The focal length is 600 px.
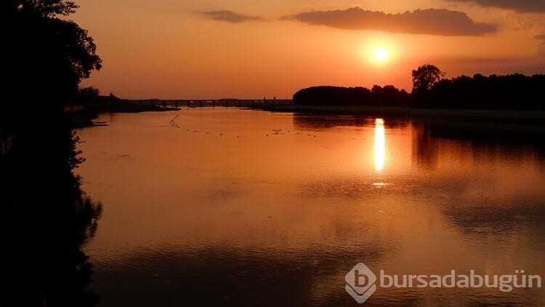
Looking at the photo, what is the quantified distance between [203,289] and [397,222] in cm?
748

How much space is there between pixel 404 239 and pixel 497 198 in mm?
7293

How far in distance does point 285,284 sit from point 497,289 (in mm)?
4068

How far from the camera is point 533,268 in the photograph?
12641 millimetres

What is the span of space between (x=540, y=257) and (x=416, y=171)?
15.0 m

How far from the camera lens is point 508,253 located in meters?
13.7

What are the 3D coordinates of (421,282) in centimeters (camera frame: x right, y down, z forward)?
(296, 257, 1185)

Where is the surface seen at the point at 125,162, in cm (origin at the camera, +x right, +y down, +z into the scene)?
(-772, 48, 3125)

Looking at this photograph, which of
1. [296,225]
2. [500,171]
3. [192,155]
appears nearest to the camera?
[296,225]

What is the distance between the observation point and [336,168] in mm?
29016

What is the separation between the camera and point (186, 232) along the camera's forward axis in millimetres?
15711

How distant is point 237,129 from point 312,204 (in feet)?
150

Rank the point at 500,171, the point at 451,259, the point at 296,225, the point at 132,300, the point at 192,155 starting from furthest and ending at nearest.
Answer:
the point at 192,155 → the point at 500,171 → the point at 296,225 → the point at 451,259 → the point at 132,300

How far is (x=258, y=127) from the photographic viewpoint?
6994 cm

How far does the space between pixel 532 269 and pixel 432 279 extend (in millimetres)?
2334

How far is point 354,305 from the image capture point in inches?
419

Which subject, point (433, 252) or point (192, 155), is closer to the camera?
point (433, 252)

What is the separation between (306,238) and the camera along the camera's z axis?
1509 centimetres

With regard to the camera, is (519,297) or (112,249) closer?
(519,297)

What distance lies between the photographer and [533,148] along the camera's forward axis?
40594mm

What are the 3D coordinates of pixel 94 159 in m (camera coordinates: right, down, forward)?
(-9.69, 0.34, 32.34)

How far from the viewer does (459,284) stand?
1173 cm

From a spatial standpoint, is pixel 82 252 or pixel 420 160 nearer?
pixel 82 252
